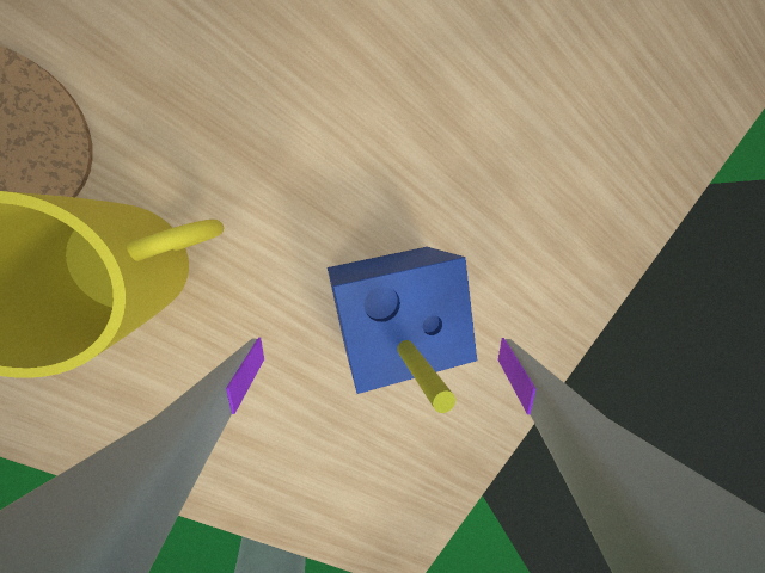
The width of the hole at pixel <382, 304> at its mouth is 23 millimetres.
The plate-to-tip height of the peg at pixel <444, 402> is 64 millimetres.
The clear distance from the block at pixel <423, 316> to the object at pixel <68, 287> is 70 millimetres.
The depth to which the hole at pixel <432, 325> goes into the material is 6 millimetres.
